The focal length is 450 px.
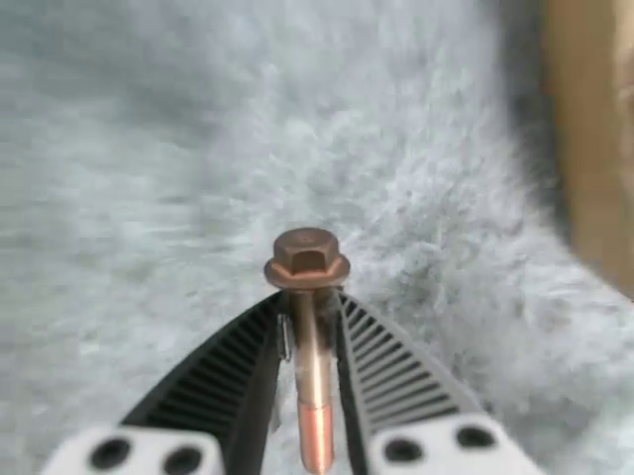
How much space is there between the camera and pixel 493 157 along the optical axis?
0.187 meters

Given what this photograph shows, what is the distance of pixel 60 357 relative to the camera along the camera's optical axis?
8.53 inches

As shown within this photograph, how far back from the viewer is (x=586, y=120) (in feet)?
0.484

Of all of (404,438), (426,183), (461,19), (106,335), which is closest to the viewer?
(404,438)

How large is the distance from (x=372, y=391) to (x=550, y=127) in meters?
0.140

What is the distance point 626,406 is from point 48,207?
0.295m

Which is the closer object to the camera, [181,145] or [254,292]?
[181,145]

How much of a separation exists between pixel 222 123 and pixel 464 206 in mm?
108

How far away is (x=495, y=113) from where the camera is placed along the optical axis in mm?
180

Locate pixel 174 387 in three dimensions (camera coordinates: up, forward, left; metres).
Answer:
(-0.031, 0.092, 0.029)

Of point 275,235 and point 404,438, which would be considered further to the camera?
point 275,235

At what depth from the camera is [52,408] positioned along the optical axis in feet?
0.740

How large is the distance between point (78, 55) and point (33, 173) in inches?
2.11

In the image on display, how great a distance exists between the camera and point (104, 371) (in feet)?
0.719

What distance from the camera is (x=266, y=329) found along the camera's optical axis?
11.2cm

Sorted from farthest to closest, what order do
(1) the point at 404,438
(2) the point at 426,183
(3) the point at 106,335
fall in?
(3) the point at 106,335, (2) the point at 426,183, (1) the point at 404,438

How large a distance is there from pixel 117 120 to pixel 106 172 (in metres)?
0.023

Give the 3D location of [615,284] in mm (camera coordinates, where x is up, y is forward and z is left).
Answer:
(-17, 164, -109)

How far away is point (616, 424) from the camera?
0.232m

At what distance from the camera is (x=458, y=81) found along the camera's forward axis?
176mm

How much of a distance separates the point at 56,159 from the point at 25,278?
0.059m

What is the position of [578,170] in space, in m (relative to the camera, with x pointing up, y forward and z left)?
(0.024, 0.164, -0.096)
